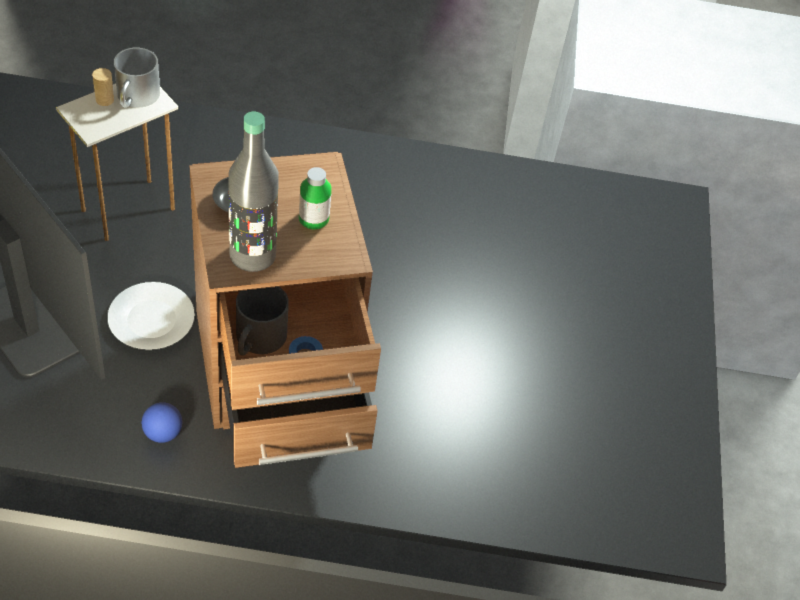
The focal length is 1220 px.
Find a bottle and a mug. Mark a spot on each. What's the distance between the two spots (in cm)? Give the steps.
Bottle: at (315, 199), depth ≈ 199.7 cm
Mug: at (261, 309), depth ≈ 208.2 cm
Offset across the image ≈ 20.5 cm
Depth offset = 208.2 - 199.7 = 8.5 cm
Total distance = sqrt(offset across the image^2 + depth offset^2) = sqrt(20.5^2 + 8.5^2) = 22.2 cm
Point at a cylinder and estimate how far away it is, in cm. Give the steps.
Position in the image: (103, 87)
Edges: (101, 68), (105, 105)
Apparent size = sqrt((105 - 101)^2 + (105 - 68)^2) = 37 px
Actual size ≈ 7.1 cm
Distance from the camera = focal length * actual size / apparent size = 1220 * 7.1 / 37 = 234.1 cm
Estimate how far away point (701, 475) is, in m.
2.31
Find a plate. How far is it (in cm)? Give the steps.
Position in the image: (151, 315)
Edges: (108, 315), (193, 315)
Apparent size = 193 - 108 = 85 px
Actual size ≈ 16.4 cm
Distance from the camera = focal length * actual size / apparent size = 1220 * 16.4 / 85 = 235.4 cm
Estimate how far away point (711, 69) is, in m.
2.84
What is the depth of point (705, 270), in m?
2.64
